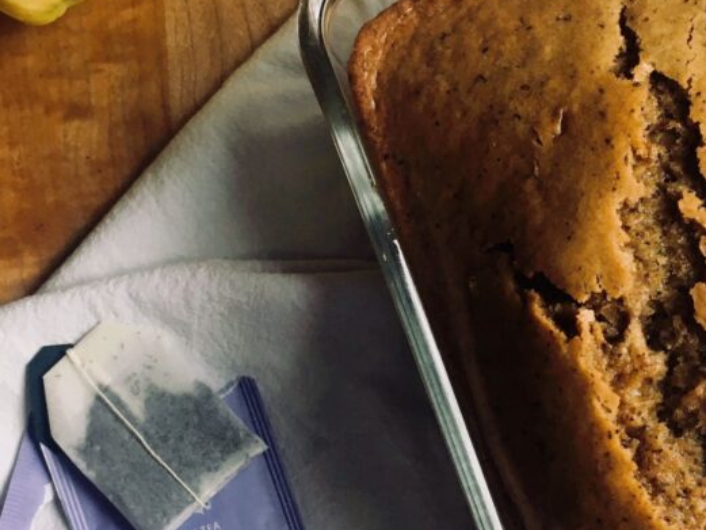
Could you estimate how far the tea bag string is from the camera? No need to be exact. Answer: ~21 inches
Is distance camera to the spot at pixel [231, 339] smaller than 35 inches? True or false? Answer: True
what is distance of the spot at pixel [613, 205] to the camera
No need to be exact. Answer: ~19 inches
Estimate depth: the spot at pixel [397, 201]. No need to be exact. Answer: ~20 inches
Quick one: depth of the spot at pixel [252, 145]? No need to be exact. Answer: ~21 inches
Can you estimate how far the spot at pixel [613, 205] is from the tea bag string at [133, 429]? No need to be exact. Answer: ~6 inches
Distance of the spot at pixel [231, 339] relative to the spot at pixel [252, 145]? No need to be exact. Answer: ~2 inches
